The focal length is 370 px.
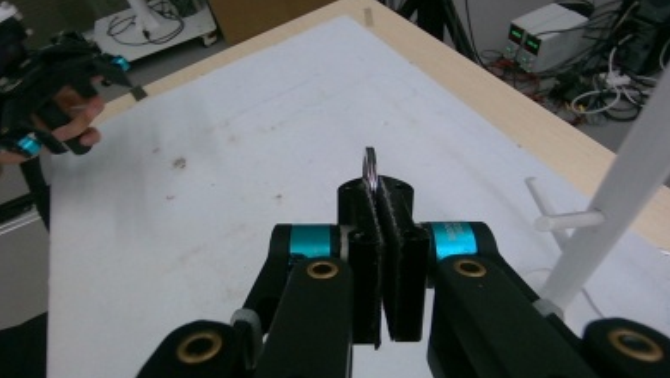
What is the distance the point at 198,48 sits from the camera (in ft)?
6.564

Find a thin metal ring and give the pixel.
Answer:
(368, 169)

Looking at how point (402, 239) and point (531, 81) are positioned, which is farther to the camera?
point (531, 81)

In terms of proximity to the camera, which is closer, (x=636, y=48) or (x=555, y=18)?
(x=636, y=48)

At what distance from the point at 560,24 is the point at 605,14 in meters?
0.155

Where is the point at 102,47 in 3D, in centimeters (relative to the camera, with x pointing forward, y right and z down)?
(207.6, -130.1, -79.2)

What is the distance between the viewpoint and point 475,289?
0.065 meters

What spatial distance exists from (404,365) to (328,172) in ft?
0.708

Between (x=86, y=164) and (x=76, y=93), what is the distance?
5.72 inches

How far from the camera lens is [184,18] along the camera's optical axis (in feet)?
6.847

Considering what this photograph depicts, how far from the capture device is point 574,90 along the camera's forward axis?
1.366 meters

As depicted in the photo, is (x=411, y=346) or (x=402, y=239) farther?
(x=411, y=346)

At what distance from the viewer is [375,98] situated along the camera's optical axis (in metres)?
0.488

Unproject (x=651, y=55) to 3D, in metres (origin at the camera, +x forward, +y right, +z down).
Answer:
(1.244, 1.051, -0.441)

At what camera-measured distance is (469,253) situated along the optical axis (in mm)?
83

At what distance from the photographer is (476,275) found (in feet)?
0.226

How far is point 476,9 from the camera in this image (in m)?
1.873

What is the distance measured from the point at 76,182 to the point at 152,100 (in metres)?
0.169
